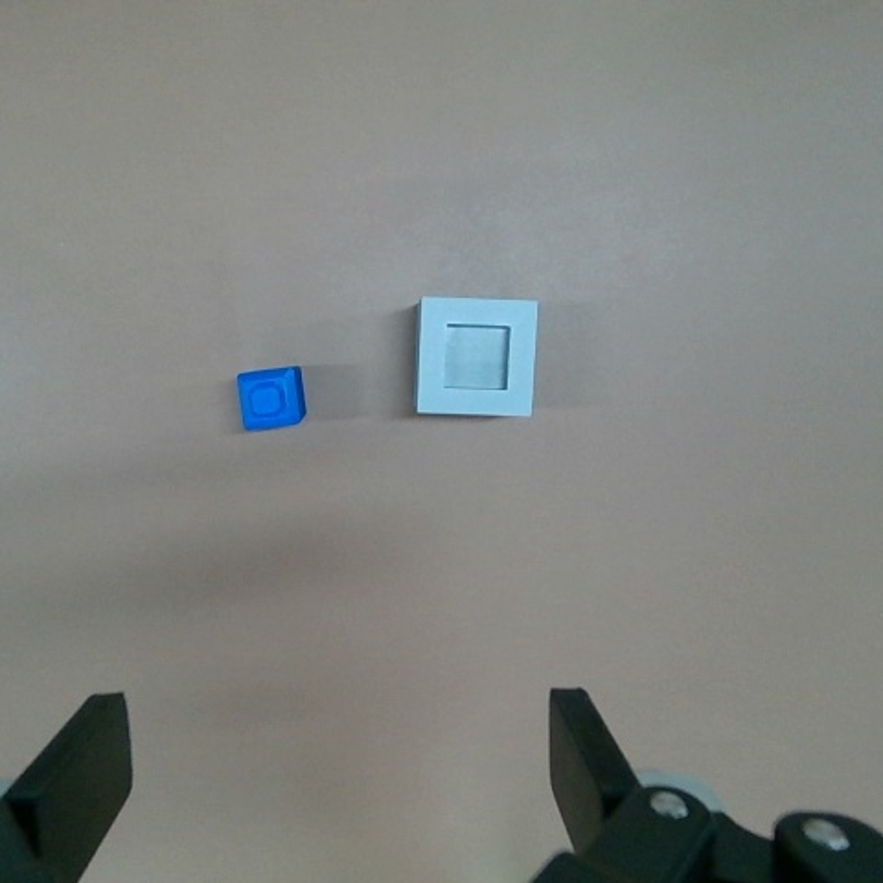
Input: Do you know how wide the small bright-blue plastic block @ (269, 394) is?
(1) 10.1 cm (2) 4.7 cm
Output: (2) 4.7 cm
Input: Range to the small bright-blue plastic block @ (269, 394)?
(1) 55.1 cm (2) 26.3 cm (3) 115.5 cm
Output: (1) 55.1 cm
